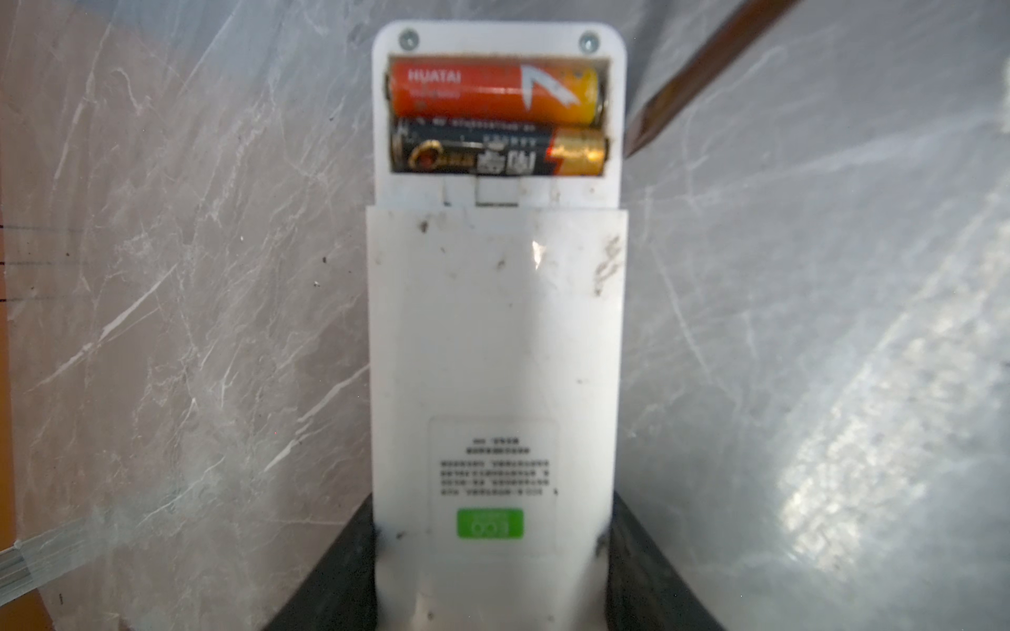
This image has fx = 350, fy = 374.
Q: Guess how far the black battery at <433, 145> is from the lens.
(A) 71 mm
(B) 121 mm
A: (A) 71 mm
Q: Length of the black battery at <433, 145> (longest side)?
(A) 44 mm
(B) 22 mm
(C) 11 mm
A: (A) 44 mm
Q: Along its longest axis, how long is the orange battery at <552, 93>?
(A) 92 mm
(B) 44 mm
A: (B) 44 mm
